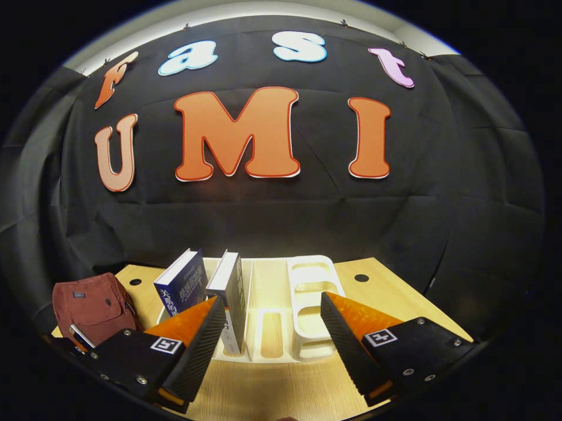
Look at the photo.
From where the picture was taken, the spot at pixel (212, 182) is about 50.5 cm away.
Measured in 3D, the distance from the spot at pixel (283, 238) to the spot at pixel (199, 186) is 31.9 cm.
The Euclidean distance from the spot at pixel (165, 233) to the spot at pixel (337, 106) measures 72.3 cm.
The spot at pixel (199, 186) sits 50.6 cm from the camera.
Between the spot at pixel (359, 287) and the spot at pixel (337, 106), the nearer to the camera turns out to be the spot at pixel (337, 106).
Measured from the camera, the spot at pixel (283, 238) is 60.7 cm away.
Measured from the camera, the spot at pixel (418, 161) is 54.1 cm away.
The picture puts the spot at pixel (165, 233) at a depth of 55.9 cm.
